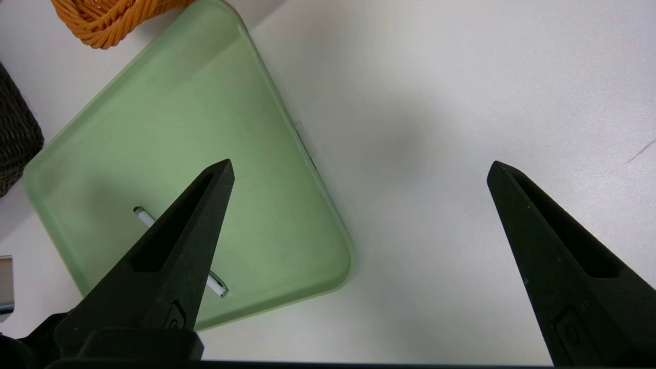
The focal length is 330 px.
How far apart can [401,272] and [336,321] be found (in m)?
0.082

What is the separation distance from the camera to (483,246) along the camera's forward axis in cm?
24.3

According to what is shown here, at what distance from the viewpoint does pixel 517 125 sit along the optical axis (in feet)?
0.716

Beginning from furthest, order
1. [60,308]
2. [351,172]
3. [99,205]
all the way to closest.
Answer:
1. [60,308]
2. [99,205]
3. [351,172]

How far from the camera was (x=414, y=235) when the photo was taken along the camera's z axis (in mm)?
260

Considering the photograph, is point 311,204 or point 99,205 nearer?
point 311,204

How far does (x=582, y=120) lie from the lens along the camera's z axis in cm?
20.4

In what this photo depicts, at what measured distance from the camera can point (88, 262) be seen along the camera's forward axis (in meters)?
0.424

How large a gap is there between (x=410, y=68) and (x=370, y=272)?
0.540ft

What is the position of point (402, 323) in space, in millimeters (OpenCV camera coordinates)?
(61, 115, 280)

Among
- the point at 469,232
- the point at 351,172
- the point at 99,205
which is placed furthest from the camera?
the point at 99,205

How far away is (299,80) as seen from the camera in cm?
26.7

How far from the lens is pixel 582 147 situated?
208 mm

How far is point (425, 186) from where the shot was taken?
0.249m

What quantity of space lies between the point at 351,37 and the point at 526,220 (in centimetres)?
19.7

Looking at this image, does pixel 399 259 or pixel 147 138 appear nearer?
pixel 399 259

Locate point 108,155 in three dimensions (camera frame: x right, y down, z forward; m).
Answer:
(-0.246, -0.035, 0.365)

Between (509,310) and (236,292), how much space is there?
9.74 inches

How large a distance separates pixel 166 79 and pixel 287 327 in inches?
10.45

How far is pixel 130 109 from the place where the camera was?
1.108ft

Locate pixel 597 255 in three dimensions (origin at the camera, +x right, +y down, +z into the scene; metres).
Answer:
(0.063, 0.016, 0.078)

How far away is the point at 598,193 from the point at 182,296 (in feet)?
0.804

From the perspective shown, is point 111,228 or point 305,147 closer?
point 305,147
